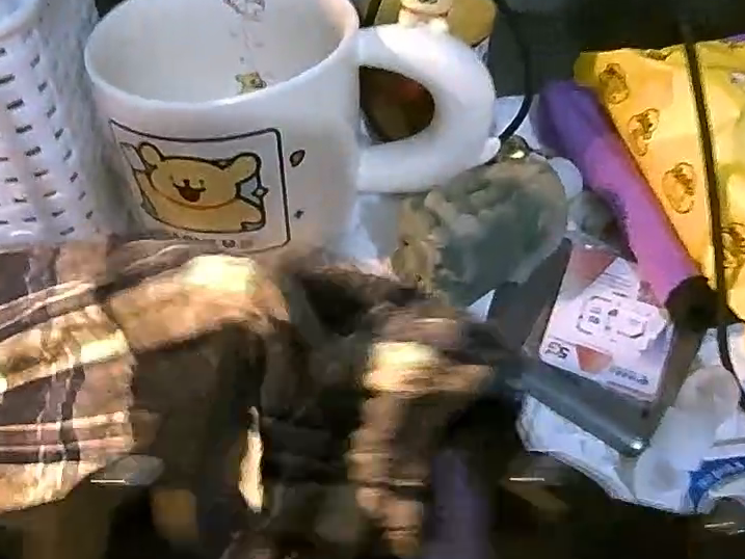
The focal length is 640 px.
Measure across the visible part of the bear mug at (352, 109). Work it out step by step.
Real span ≈ 13.6 cm
Opposite edges: (100, 114), (494, 107)
Apparent span = √((494 − 100)² + (114 − 107)²) = 394 px
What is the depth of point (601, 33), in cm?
28.5
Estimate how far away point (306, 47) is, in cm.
24.1
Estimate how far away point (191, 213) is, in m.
0.212
